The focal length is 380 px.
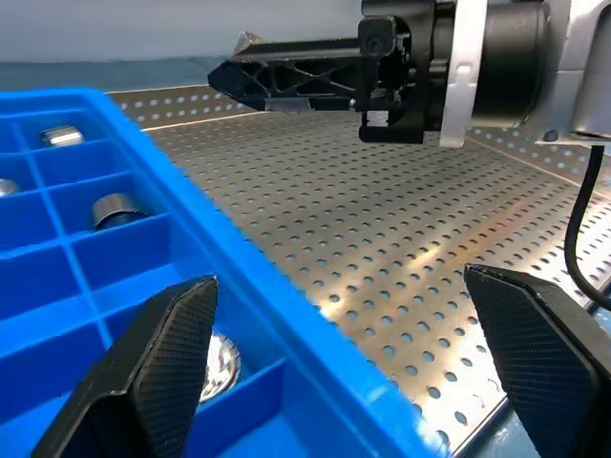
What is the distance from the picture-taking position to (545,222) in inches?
13.33

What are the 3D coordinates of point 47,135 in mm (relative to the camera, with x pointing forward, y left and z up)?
(284, 195, 76)

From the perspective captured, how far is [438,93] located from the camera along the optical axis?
0.418ft

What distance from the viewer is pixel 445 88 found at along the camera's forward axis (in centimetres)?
12.6

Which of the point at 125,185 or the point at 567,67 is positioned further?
the point at 125,185

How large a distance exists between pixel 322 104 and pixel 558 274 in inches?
9.64

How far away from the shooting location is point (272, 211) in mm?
307

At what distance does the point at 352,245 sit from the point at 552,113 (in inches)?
6.80

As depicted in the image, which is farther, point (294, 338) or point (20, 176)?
point (20, 176)

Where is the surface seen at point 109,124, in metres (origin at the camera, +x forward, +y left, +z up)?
(0.266, 0.138, 0.078)

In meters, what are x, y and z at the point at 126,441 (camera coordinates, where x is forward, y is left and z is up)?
(0.062, 0.029, -0.035)

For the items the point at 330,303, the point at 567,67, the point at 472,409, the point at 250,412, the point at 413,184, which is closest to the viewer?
the point at 567,67

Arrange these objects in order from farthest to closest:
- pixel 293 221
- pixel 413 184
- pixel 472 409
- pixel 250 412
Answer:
pixel 413 184, pixel 293 221, pixel 472 409, pixel 250 412

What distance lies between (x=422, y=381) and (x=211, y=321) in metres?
0.144

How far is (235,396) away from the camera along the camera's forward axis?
0.439ft

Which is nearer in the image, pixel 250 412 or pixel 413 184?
pixel 250 412

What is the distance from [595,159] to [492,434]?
0.142 meters

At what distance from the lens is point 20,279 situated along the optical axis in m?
0.186

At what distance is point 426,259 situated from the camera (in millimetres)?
278

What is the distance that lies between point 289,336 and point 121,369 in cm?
8.3

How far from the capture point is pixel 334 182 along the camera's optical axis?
0.356 metres

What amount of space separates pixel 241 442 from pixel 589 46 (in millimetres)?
186

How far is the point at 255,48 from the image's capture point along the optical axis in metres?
0.151
